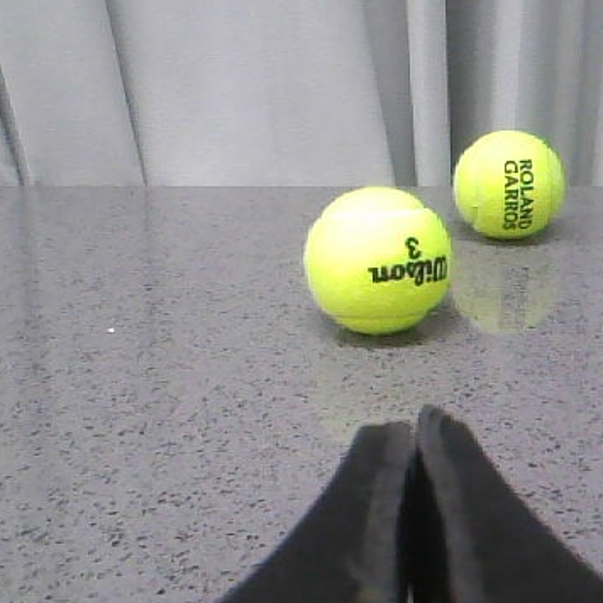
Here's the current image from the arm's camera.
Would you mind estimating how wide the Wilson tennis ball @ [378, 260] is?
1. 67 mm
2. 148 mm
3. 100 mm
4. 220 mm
1
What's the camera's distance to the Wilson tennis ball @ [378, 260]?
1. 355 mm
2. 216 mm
1
